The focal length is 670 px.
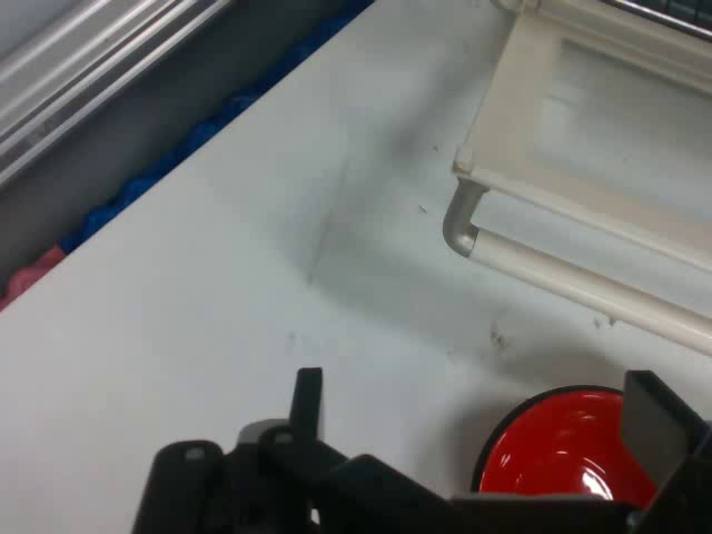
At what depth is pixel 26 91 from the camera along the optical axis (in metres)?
0.47

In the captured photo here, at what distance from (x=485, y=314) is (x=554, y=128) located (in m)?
0.17

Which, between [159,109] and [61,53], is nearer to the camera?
[61,53]

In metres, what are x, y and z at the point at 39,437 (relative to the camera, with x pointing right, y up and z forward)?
(-0.216, -0.117, 0.463)

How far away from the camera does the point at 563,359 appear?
49.8 centimetres

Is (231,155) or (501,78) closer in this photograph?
(501,78)

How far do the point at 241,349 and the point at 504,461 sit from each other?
7.77 inches

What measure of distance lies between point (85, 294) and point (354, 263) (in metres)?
0.20

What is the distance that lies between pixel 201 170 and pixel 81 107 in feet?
0.31

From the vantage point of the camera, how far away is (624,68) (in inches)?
22.44

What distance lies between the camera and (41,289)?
1.623ft

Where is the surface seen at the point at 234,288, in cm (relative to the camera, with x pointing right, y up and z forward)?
(-9.1, -1.7, 50.2)

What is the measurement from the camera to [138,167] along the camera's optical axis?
1.999 feet

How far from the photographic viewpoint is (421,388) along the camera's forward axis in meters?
0.49

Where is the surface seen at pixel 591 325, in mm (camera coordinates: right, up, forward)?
(175, -44, 506)

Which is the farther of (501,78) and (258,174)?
(258,174)

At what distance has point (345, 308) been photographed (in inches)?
19.78

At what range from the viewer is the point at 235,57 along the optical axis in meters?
0.62

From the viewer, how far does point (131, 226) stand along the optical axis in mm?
513

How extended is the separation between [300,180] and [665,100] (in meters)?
0.31
